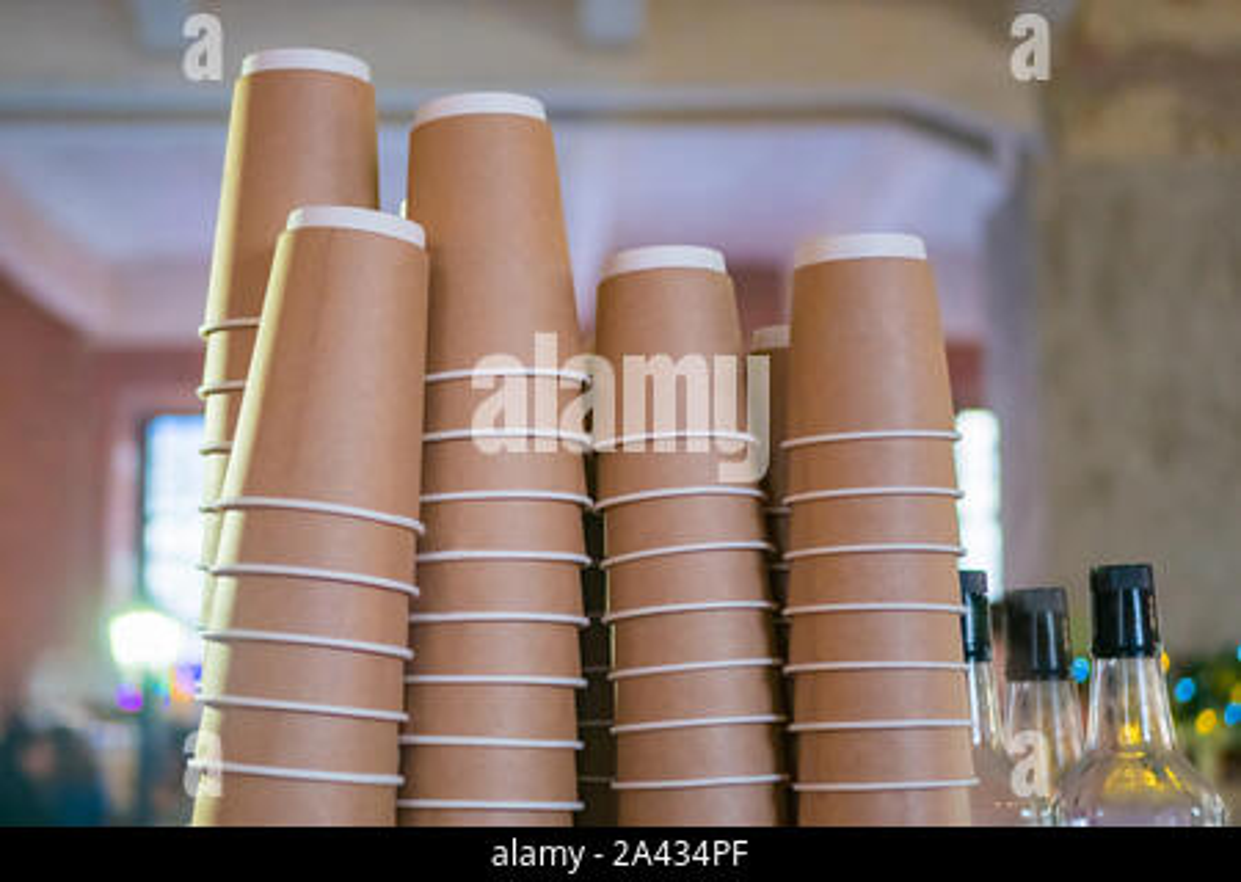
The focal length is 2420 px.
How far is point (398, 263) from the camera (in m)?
1.080
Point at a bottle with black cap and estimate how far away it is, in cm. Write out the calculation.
Location: (1132, 720)
Opposite edges: (1118, 566), (1143, 825)
Size in pixels = sqrt((1143 - 1118)^2 + (825 - 566)^2) = 260 px
Physical size ≈ 12.5 cm
Depth = focal length * physical size / size in pixels = 2420 * 12.5 / 260 = 116.3 cm
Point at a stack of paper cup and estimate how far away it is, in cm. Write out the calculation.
Location: (495, 480)
Opposite edges: (495, 95), (495, 822)
Size in pixels = 822 - 95 = 727 px
Physical size ≈ 32.9 cm
Depth = focal length * physical size / size in pixels = 2420 * 32.9 / 727 = 109.5 cm
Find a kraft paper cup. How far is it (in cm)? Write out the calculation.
Location: (332, 359)
Opposite edges: (324, 500), (357, 210)
Size in pixels = sqrt((357 - 324)^2 + (500 - 210)^2) = 292 px
Physical size ≈ 12.8 cm
Depth = focal length * physical size / size in pixels = 2420 * 12.8 / 292 = 106.1 cm
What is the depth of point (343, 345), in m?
1.058
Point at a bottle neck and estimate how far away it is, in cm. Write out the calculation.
Location: (1129, 706)
Opposite edges: (1123, 660), (1134, 751)
Size in pixels = sqrt((1134 - 1123)^2 + (751 - 660)^2) = 92 px
Physical size ≈ 4.4 cm
Depth = focal length * physical size / size in pixels = 2420 * 4.4 / 92 = 115.7 cm
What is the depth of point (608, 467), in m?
1.127
